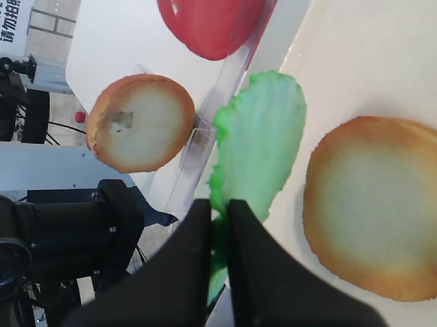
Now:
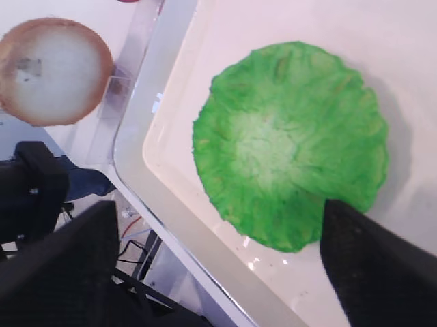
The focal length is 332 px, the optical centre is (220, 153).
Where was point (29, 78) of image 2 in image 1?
[121, 129]
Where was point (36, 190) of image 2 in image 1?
[114, 228]
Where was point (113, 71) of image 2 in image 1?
[196, 122]
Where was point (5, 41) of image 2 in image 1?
[104, 97]
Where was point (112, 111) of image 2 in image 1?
[192, 160]
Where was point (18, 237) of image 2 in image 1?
[94, 273]
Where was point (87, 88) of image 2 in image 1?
[170, 137]
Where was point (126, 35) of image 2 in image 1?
[210, 87]
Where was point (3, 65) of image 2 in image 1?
[101, 118]
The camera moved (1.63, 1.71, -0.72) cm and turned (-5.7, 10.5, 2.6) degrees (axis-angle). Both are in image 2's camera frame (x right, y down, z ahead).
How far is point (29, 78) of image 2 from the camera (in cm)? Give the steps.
In image 1: (121, 129)
Lens distortion: small
Corrected for the turn = (121, 129) rotated by (5.7, -10.5, -2.6) degrees = (46, 99)
Disparity in y = 99 - 78 = 21 px
Pixels from centre = 99 - 153 = -54 px
Depth = (focal length · move down - pixels from centre · move ahead) / disparity = (332 · 1.71 - (-54) · (-0.72)) / 21 = (567.72 - 38.88) / 21 = 528.84 / 21 = 25.2 cm
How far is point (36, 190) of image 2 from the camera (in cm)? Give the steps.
In image 1: (114, 228)
Lens distortion: small
Corrected for the turn = (114, 228) rotated by (5.7, -10.5, -2.6) degrees = (48, 205)
Disparity in y = 205 - 190 = 15 px
Pixels from centre = 205 - 153 = 52 px
Depth = (focal length · move down - pixels from centre · move ahead) / disparity = (332 · 1.71 - 52 · (-0.72)) / 15 = (567.72 - (-37.44)) / 15 = 605.16 / 15 = 40.3 cm
